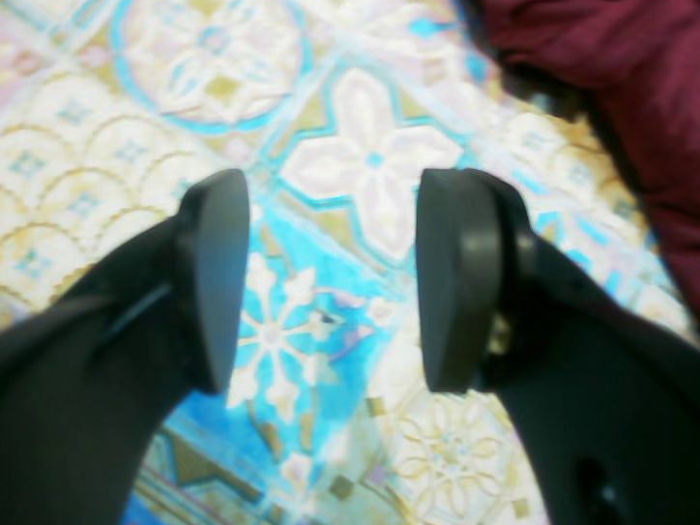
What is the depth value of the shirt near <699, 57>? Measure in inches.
It's roughly 9.5 in from the lens.
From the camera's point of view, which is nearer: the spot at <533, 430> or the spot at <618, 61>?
That's the spot at <533, 430>.
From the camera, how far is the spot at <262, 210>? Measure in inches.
Depth: 8.6 in.
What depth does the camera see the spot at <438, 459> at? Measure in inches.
It's about 8.7 in away.
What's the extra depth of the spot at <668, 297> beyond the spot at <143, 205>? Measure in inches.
The spot at <668, 297> is farther by 1.7 in.
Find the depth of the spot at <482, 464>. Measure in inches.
It's about 8.8 in away.
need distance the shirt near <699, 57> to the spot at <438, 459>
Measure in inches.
8.6 in
